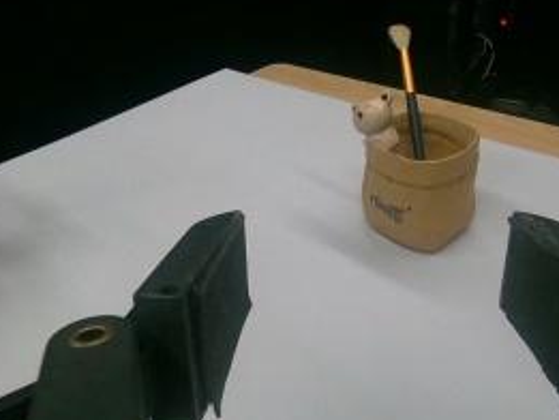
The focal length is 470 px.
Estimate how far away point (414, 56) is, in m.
1.731
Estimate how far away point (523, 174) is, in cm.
40.5
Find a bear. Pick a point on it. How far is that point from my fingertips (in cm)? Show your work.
Where the fingertips would meet: pixel (372, 263), depth ~ 11.2 cm
Bear: pixel (371, 112), depth ~ 30.7 cm
Ahead = object depth - fingertip depth = 30.7 - 11.2 = 19.5 cm
Right of the fingertips ~ 1.6 cm
Down from the fingertips ~ -8.5 cm
Distance = sqrt(ahead**2 + right**2 + down**2) = sqrt(19.5**2 + 1.6**2 + (-8.5)**2) = 21.3 cm
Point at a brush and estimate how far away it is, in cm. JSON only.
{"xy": [401, 35], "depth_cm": 34.4}
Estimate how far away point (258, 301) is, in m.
0.321
